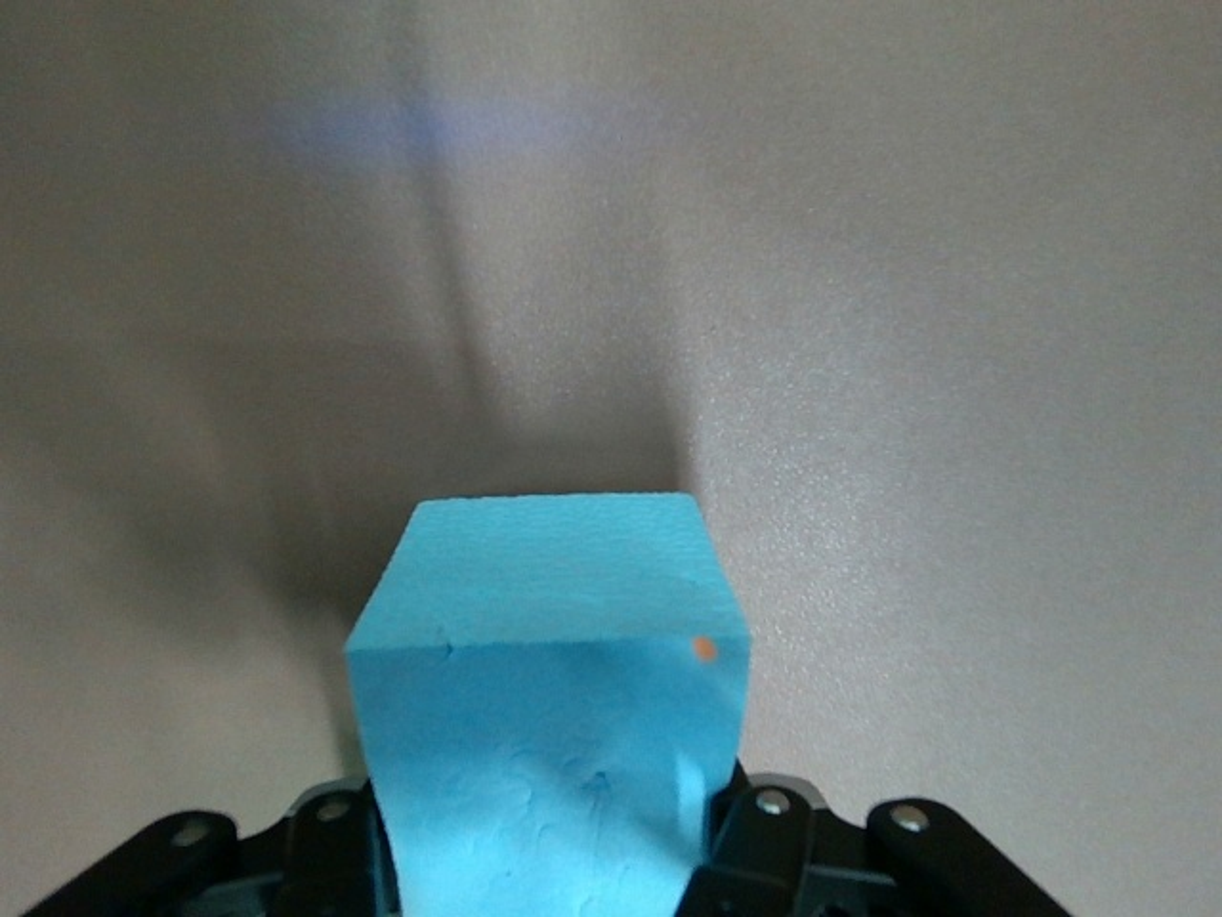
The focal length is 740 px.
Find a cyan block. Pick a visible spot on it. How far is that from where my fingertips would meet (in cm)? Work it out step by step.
Where the fingertips would meet: pixel (566, 730), depth ~ 16.4 cm
Cyan block: pixel (548, 648), depth ~ 10.6 cm
Forward = object depth - fingertip depth = 10.6 - 16.4 = -5.8 cm
Right of the fingertips ~ 0.1 cm
Down from the fingertips ~ -3.3 cm
Total distance = sqrt(forward**2 + right**2 + down**2) = sqrt((-5.8)**2 + 0.1**2 + (-3.3)**2) = 6.7 cm
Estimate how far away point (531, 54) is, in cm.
14.1
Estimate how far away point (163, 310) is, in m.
0.150
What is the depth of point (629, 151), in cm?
14.7
